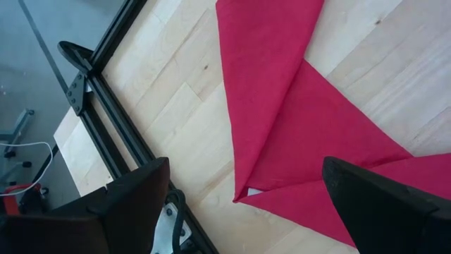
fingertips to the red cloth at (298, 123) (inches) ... 6.0
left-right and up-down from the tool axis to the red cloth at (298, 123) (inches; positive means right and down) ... (2.6, 0.9)
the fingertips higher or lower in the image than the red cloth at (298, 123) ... lower
